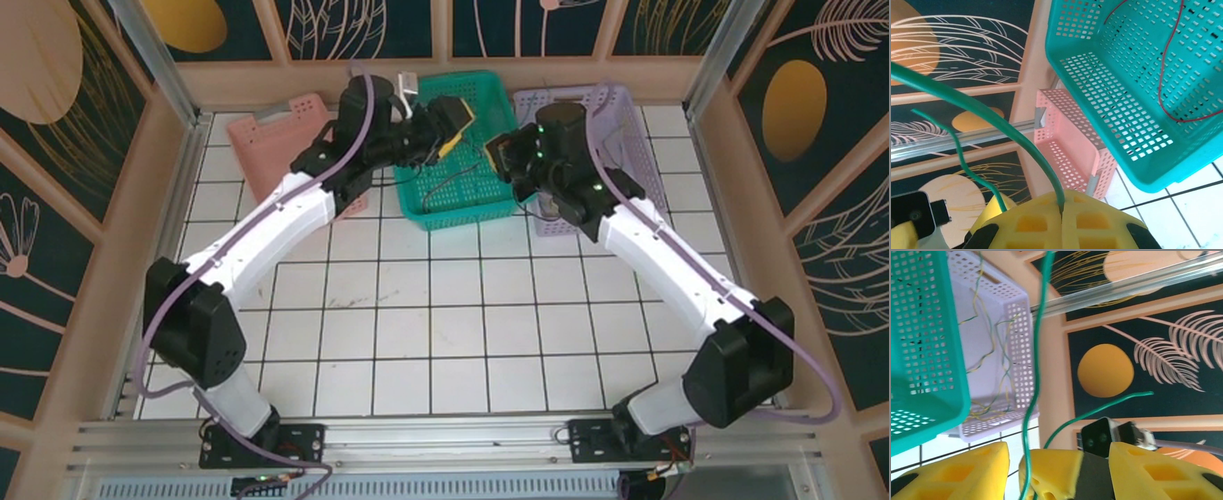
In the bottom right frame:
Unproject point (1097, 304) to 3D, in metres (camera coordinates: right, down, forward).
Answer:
(0.140, -0.245, 0.698)

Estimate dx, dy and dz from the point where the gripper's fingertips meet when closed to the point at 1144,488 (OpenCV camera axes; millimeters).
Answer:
(24, -2, -35)

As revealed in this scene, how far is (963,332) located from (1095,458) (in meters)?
0.402

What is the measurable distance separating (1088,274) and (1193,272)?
290 mm

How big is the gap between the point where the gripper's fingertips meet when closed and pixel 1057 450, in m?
0.051

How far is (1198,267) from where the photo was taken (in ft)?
1.835

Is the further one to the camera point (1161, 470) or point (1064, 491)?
point (1064, 491)

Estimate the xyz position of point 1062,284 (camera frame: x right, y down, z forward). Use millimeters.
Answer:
(20, -287, 640)

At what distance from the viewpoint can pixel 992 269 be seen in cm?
43.1

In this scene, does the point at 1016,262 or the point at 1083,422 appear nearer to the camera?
the point at 1016,262

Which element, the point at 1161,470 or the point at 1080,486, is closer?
the point at 1161,470

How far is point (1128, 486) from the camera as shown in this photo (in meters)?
0.071

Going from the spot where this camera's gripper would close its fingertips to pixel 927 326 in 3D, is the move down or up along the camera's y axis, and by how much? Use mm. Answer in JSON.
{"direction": "up", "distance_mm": 108}

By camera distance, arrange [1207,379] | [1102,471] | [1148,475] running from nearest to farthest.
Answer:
[1148,475]
[1102,471]
[1207,379]

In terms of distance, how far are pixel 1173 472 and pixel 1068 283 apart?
0.647 metres

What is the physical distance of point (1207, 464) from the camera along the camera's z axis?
21.18 inches

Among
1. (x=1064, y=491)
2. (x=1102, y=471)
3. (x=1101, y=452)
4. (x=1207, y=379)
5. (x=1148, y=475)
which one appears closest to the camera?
(x=1148, y=475)

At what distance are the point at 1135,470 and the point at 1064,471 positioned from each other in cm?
7.1

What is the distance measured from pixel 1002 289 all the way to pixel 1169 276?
0.477 metres

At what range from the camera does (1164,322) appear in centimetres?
60.7

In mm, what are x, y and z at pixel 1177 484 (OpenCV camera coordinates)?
(35, 31, 59)

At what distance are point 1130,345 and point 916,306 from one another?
0.560 metres

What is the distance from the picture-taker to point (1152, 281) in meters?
0.611

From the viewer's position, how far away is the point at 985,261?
411 millimetres

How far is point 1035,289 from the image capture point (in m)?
0.649

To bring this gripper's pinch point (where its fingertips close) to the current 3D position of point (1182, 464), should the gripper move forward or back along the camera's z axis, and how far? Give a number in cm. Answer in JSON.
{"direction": "back", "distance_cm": 2.4}

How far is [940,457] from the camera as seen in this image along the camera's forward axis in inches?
14.35
